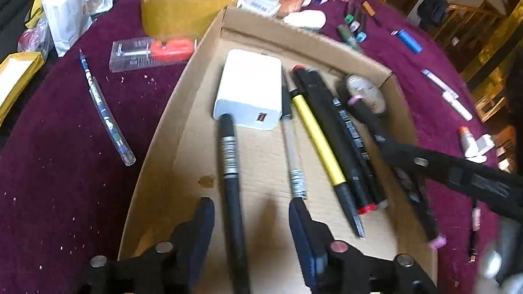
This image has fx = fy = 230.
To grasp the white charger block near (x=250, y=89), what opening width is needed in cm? Measured across, the white charger block near (x=250, y=89) comes to 5 centimetres.
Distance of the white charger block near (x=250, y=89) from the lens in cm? From where the picture was taken, the white charger block near (x=250, y=89) is about 16 centimetres away.
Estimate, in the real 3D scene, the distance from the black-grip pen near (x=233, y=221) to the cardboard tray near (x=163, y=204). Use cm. The black-grip pen near (x=233, y=221) and the cardboard tray near (x=163, y=204) are 5 centimetres apart.
